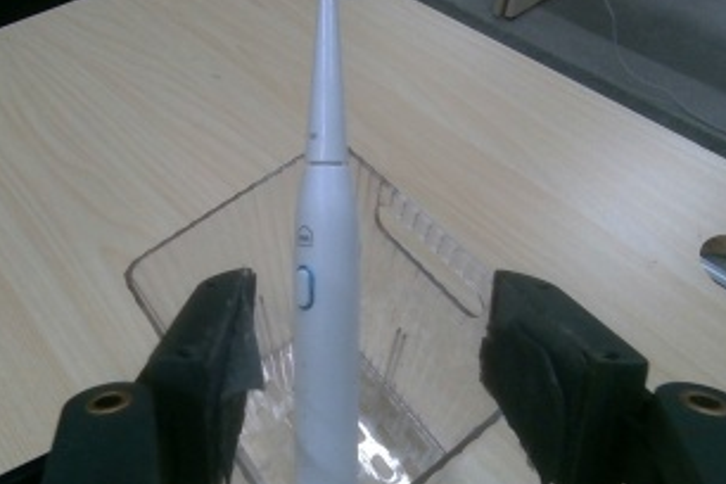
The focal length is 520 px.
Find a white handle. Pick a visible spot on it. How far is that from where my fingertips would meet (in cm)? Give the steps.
Where the fingertips would meet: at (364, 302), depth ≈ 11.2 cm
White handle: at (328, 345), depth ≈ 18.2 cm
Forward = object depth - fingertip depth = 18.2 - 11.2 = 7.0 cm
Right of the fingertips ≈ -0.7 cm
Down from the fingertips ≈ 1.9 cm
Distance = √(forward² + right² + down²) = √(7.0² + (-0.7)² + 1.9²) = 7.3 cm
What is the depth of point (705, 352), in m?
0.268
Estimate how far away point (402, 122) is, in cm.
36.9
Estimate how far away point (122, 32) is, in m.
0.434
